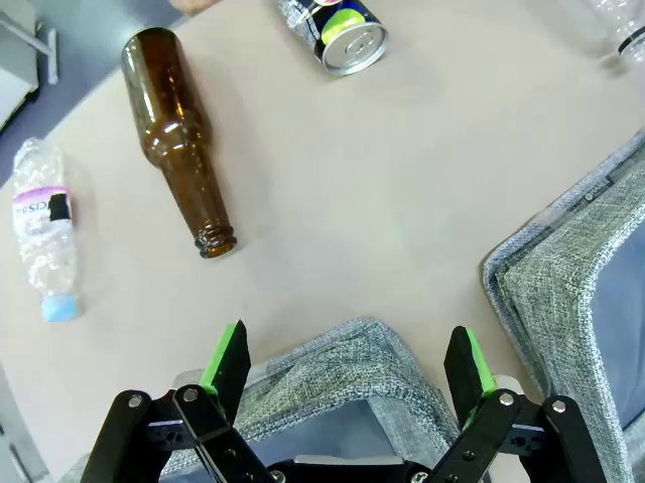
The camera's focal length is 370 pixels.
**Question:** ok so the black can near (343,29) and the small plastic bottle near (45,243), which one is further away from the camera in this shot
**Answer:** small plastic bottle

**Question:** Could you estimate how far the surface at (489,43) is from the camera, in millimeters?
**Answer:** 240

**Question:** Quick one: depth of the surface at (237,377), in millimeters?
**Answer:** 123

